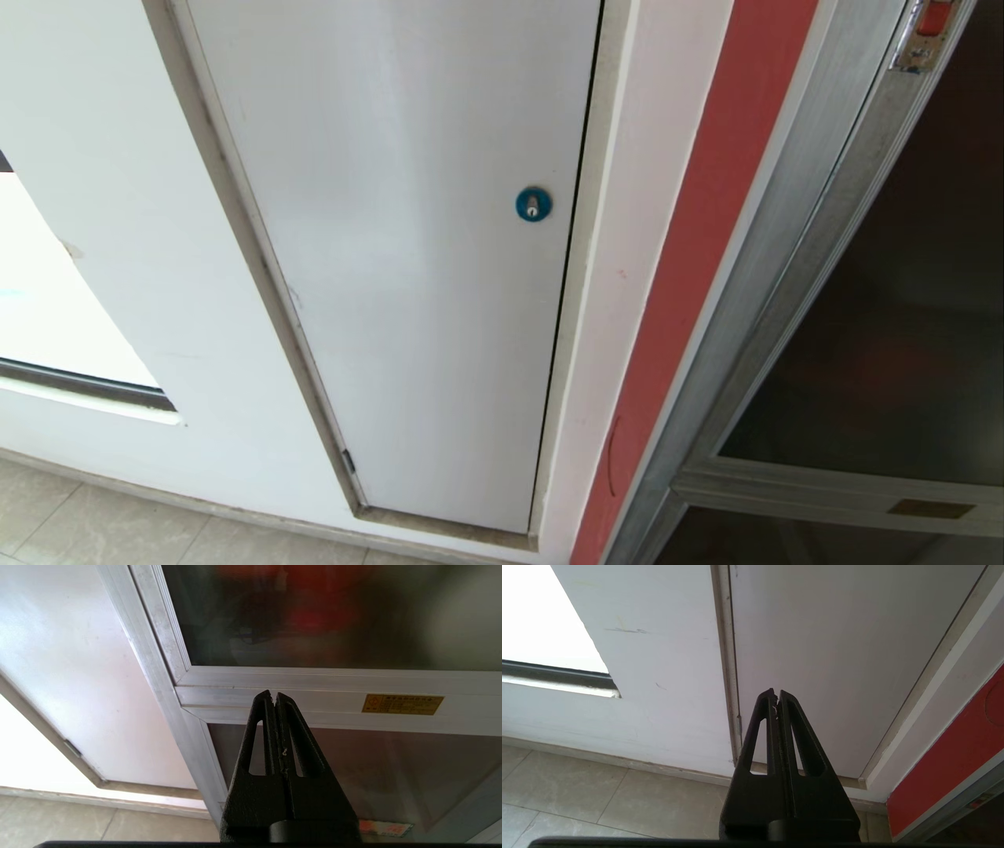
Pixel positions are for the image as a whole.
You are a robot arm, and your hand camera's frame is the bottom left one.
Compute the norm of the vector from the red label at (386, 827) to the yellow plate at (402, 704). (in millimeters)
Looks like 407 millimeters.

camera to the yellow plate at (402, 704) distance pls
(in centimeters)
About 31.2 centimeters from the camera.

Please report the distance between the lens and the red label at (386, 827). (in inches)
About 22.8 inches from the camera.

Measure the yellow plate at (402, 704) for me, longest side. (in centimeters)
About 8.8 centimeters.

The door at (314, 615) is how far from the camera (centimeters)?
26.0 centimeters or so.

